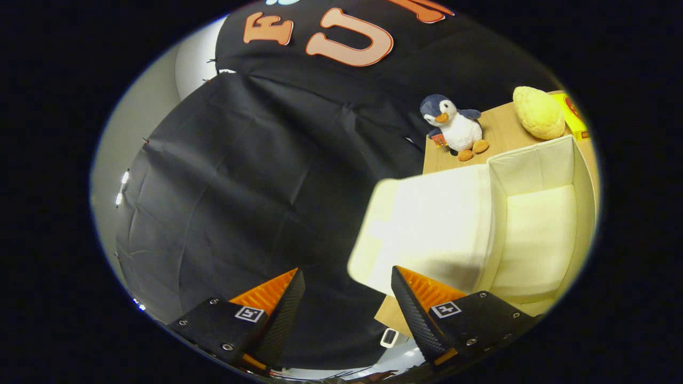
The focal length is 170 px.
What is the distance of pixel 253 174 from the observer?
23.73 inches

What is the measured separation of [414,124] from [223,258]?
3.518ft

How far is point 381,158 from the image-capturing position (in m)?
0.859

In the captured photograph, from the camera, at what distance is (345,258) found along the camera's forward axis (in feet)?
2.193

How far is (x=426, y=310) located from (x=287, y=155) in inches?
28.08

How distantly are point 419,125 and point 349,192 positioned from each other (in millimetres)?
516

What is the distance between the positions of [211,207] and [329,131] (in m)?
0.632

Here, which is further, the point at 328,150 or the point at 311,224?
the point at 328,150

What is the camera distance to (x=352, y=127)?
768 mm

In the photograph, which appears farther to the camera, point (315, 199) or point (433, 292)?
point (315, 199)

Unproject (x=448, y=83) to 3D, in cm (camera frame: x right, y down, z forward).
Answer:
(36.4, -47.3, 40.3)

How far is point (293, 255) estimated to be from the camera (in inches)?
23.46

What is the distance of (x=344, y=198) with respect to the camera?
721 millimetres

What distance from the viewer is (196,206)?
1.588 feet

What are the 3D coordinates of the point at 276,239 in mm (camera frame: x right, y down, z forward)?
(-253, 168, 587)

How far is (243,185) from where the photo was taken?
0.577 meters
